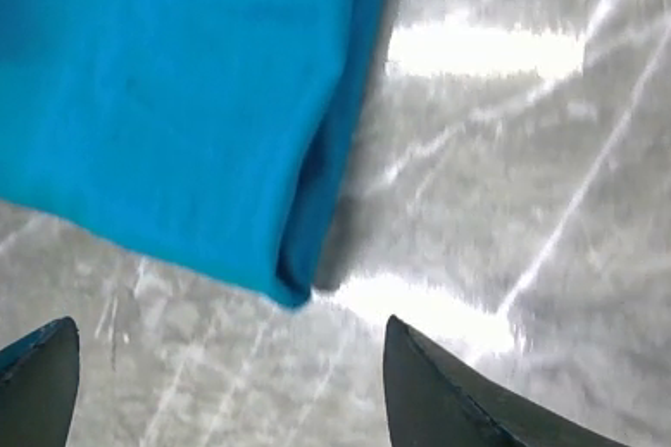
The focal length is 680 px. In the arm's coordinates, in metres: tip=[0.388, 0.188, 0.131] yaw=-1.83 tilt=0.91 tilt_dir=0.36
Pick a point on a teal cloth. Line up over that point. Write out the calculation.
Teal cloth: at (159, 31)
Going straight down, the gripper lands at: (434, 257)
Error right in the picture ≈ -0.110 m
Error up in the picture ≈ 0.084 m
Picture right, in the arm's axes = (cos(yaw), sin(yaw)) = (cos(-1.83), sin(-1.83)) = (-0.256, -0.967)
Picture up, in the arm's axes = (-sin(yaw), cos(yaw)) = (0.967, -0.256)
Move = error right * picture right + error up * picture up = -0.110 * (-0.256, -0.967) + 0.084 * (0.967, -0.256) = (0.109, 0.085) m
Target = tip + move = (0.388, 0.188) + (0.109, 0.085) = (0.497, 0.273) m
Length of the move = sqrt(0.109^2 + 0.085^2) = 0.138 m
Lined up before the move (within 0.02 m)? 0.138 >= 0.02, so no
